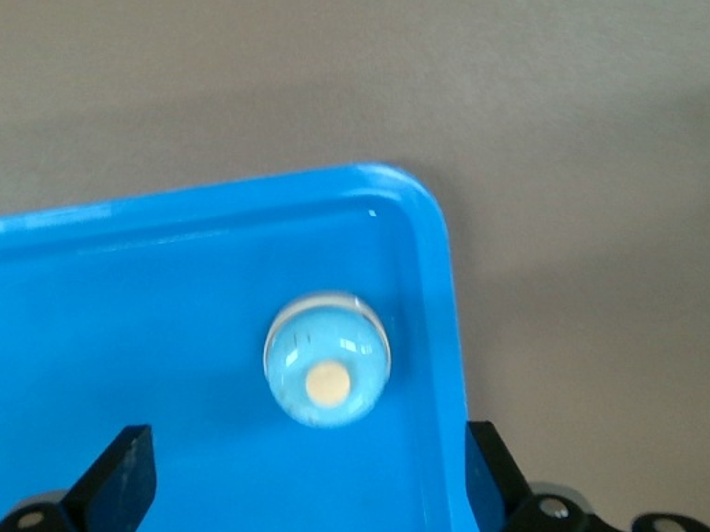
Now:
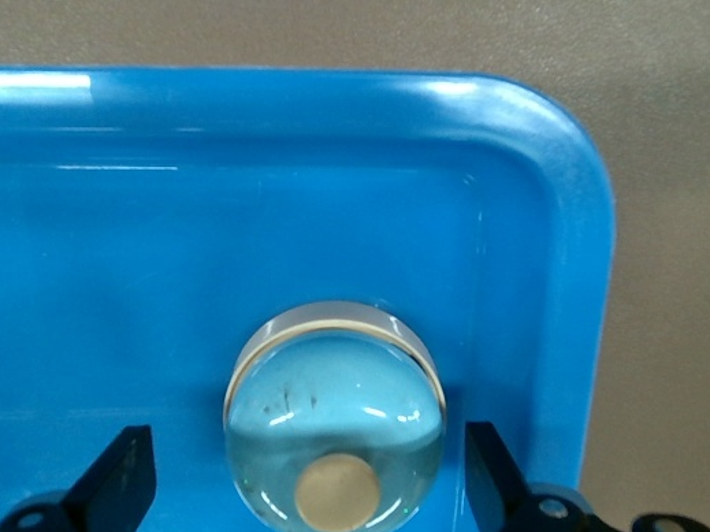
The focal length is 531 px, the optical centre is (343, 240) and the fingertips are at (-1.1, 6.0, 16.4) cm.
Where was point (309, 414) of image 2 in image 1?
[308, 346]
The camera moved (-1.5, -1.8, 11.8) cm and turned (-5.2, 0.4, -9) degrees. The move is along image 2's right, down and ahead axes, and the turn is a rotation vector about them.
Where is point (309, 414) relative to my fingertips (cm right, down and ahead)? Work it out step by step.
In image 1: (308, 346)
Lens distortion: small
Corrected for the turn = (308, 346) rotated by (5.2, -0.4, 9) degrees = (293, 290)
Parallax in y = 290 − 414 = -124 px
Pixels from centre = 290 − 240 = 50 px
Depth = (focal length × move down − pixels from centre × move ahead) ÷ parallax = (531 × (-1.8) − 50 × 11.8) ÷ (-124) = (-955.8 − 590) ÷ (-124) = -1545.8 ÷ (-124) = 12.5 cm
Right of the camera = (x − centre x) × depth ÷ focal length = (309 − 343) × 12.5 ÷ 531 = -0.8 cm
Down from the camera = (y − centre y) × depth ÷ focal length = (414 − 240) × 12.5 ÷ 531 = 4.1 cm
From the fingertips = (right, down, depth) − fingertips = (-0.8, 4.1, 12.5) − (-1.1, 6.0, 16.4) = (0.3, -1.9, -3.9) cm
Between the fingers? no
